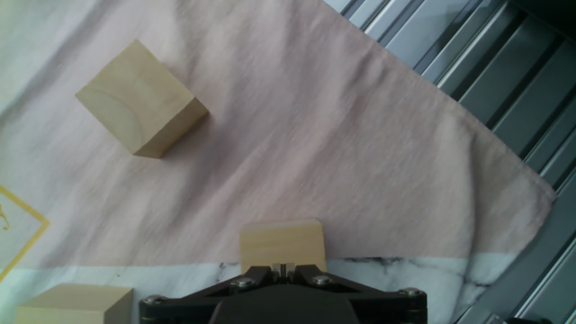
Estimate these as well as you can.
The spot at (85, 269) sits 33.6 cm from the camera.
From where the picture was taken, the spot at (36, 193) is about 33.8 cm away.
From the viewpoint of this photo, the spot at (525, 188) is 35.7 cm away.
